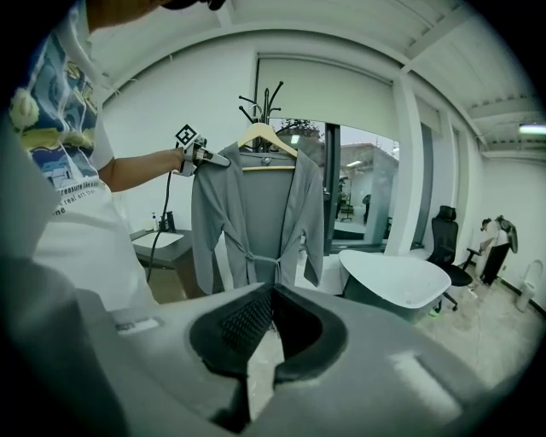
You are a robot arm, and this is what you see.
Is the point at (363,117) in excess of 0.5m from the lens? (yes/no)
yes

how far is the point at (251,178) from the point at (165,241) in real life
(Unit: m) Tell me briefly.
About 0.861m.

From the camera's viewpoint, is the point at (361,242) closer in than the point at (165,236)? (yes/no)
no

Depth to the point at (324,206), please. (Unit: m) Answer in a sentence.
The point at (324,206) sits about 1.283m away.

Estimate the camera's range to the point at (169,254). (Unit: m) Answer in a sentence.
It's 0.621m away.

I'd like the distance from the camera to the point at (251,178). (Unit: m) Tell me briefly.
0.430m or so.

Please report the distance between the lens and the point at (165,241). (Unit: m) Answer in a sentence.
That's 0.782m.

